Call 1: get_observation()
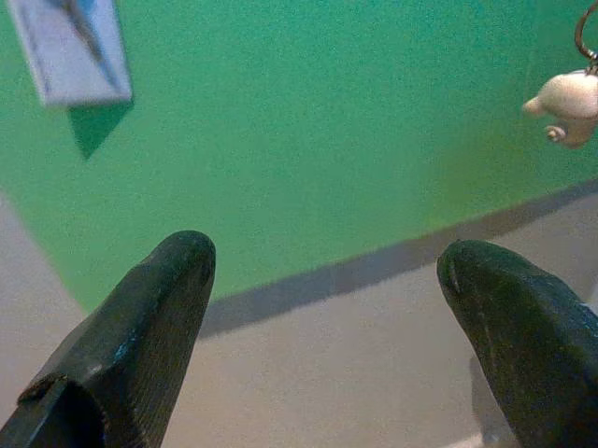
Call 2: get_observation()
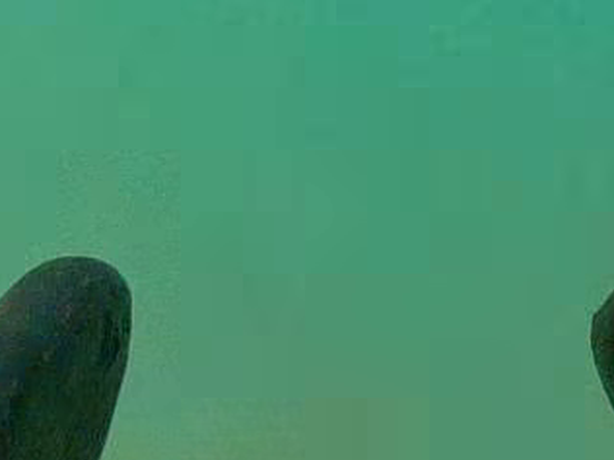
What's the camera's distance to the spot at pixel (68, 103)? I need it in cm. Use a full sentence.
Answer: The scene depth at the spot at pixel (68, 103) is 16.5 cm.
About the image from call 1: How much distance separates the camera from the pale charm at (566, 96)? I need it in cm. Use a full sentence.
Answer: The pale charm at (566, 96) is at a depth of 18.7 cm.
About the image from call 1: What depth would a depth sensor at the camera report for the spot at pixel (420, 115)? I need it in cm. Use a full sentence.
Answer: The range from the camera to the spot at pixel (420, 115) is 29.9 cm.
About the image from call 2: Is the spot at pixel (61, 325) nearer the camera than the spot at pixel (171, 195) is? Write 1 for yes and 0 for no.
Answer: 1
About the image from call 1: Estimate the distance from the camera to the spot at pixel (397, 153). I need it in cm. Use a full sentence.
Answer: The z-distance from the camera to the spot at pixel (397, 153) is 31.2 cm.
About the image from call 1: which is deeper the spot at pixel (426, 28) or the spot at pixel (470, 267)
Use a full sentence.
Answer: Between the spot at pixel (426, 28) and the spot at pixel (470, 267), the more distant from the lens is the spot at pixel (426, 28).
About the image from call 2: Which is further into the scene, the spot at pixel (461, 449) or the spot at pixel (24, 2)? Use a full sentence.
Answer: Of the spot at pixel (461, 449) and the spot at pixel (24, 2), the camera is farther from the spot at pixel (461, 449).
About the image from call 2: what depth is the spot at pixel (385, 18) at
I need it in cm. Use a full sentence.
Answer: The range from the camera to the spot at pixel (385, 18) is 17.3 cm.
